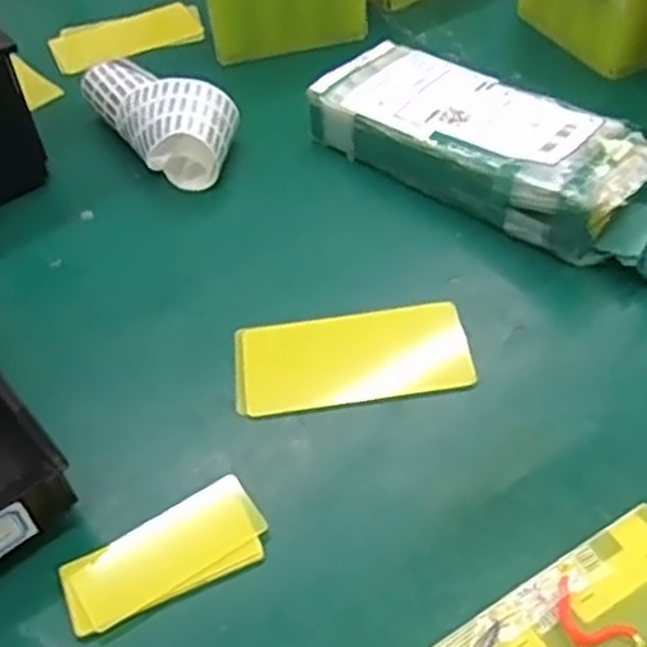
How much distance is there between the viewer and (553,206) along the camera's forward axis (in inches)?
20.72

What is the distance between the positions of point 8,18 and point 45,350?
2.420ft

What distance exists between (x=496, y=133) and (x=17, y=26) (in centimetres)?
79.5

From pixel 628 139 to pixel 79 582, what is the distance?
0.440 m

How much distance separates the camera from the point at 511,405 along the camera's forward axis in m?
0.475

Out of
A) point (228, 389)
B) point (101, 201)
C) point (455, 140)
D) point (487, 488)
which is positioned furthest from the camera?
point (101, 201)

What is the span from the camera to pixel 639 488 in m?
0.431

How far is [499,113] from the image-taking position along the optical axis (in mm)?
593

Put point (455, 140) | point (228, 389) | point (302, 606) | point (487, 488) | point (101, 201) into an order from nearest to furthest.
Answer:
point (302, 606), point (487, 488), point (228, 389), point (455, 140), point (101, 201)

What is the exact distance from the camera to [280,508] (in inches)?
17.29

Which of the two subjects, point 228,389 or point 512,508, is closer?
point 512,508

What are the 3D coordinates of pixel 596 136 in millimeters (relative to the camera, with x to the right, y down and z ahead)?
(189, -129, 568)

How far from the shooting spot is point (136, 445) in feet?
1.602

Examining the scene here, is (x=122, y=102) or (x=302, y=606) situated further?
(x=122, y=102)

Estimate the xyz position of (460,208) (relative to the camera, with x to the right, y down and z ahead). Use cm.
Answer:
(9.9, -8.3, 59.4)

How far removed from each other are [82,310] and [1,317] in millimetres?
56

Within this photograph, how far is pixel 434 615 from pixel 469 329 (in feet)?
0.637

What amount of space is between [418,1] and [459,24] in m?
0.060

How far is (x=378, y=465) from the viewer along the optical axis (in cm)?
45.4

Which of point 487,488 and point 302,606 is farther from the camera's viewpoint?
point 487,488

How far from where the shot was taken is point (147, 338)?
21.39 inches

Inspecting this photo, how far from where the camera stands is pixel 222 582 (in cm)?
41.6

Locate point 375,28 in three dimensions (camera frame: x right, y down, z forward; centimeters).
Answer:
(4.9, -27.9, 78.2)
